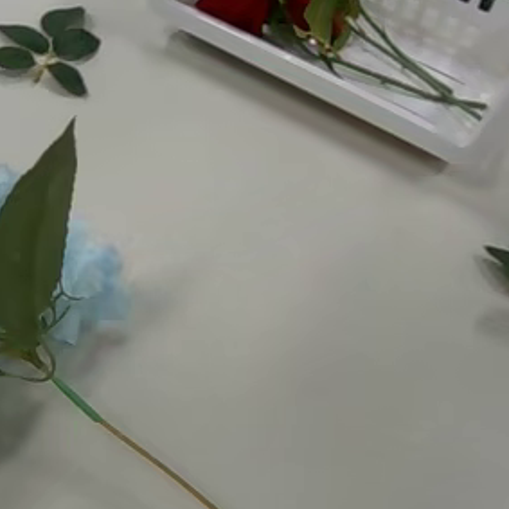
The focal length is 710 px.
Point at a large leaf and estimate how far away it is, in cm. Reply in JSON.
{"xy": [22, 261], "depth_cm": 35.3}
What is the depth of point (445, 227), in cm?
59.8
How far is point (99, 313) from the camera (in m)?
0.439
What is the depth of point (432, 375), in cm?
48.3
